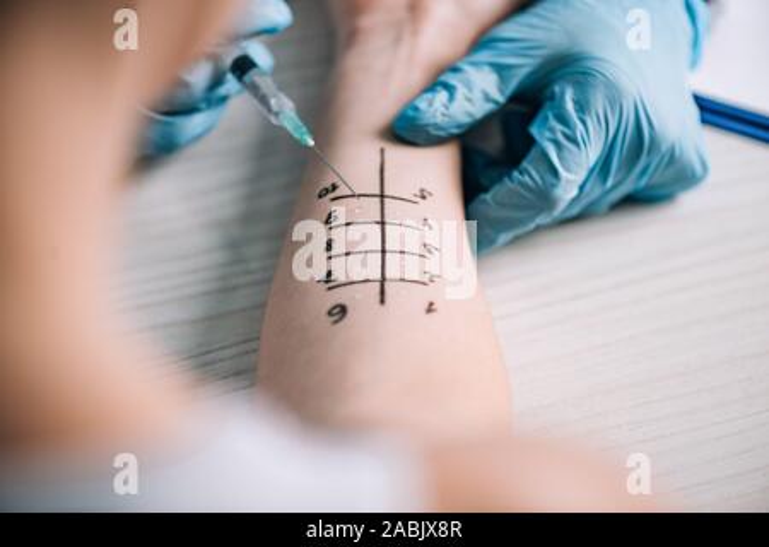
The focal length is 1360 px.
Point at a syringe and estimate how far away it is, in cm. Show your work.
Position in the image: (277, 106)
Endpoints: (234, 58), (354, 194)
Size in the image = sqrt((354 - 234)**2 + (194 - 58)**2) = 181 px
Real size ~ 7.3 cm
Depth = focal length * real size / size in the image = 1360 * 7.3 / 181 = 54.9 cm
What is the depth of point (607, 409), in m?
0.502
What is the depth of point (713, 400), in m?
0.506
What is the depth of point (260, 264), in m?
0.539
